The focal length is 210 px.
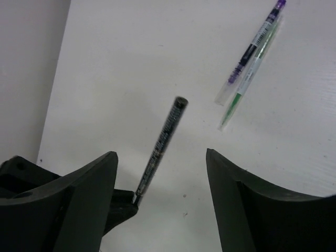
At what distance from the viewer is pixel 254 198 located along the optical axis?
66 millimetres

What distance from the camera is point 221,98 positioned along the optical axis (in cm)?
28.5

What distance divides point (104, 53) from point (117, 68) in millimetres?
64

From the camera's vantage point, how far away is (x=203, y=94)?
30.2 cm

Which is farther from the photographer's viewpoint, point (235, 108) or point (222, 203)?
point (235, 108)

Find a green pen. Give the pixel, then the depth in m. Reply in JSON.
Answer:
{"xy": [242, 89], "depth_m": 0.263}

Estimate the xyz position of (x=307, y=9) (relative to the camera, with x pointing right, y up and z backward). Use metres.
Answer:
(0.154, 0.131, -0.229)

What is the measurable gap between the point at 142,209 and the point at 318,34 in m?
0.35

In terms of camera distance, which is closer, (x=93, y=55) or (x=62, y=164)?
(x=93, y=55)

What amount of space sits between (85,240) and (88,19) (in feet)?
1.82

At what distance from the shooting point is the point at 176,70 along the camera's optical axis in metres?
0.34

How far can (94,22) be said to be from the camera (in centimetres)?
49.4

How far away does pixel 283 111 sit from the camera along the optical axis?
9.34 inches

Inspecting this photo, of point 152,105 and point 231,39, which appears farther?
point 152,105

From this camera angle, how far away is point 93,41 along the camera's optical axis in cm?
49.3

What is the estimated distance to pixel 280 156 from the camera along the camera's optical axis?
0.774 ft

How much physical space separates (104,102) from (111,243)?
288 mm

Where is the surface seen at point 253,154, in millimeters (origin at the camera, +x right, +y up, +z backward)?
(104, -33, -254)
